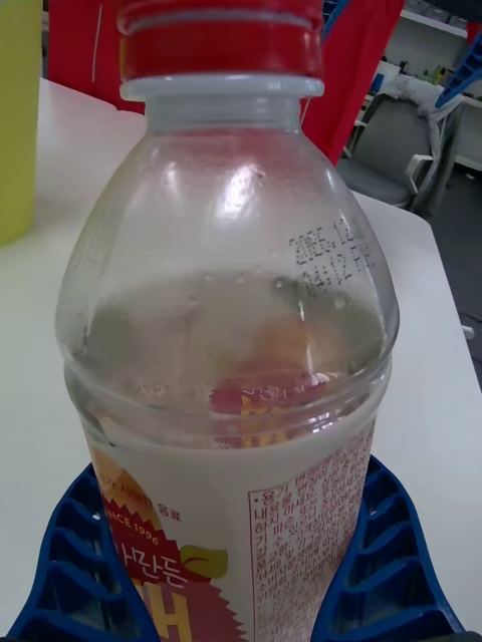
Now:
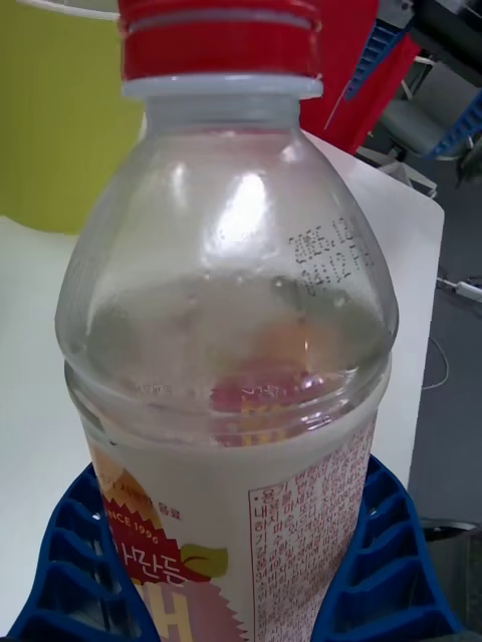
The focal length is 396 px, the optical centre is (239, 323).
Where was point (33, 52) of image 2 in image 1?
out of view
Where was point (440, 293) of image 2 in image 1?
hidden
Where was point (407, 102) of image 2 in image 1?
[348, 160]
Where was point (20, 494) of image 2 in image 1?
out of view
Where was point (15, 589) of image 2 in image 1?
out of view
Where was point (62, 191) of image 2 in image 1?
out of view
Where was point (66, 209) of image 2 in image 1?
out of view
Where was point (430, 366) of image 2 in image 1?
hidden
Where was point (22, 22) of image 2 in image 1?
out of view
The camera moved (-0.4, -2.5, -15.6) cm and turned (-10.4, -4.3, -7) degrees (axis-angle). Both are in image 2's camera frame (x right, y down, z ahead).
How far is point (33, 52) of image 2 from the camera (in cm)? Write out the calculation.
Same point in image 1: out of view, so can't triangulate
Estimated depth ≈ 28.7 cm
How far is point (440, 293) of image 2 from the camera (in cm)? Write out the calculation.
Same point in image 1: hidden, so can't triangulate
Estimated depth ≈ 203.4 cm
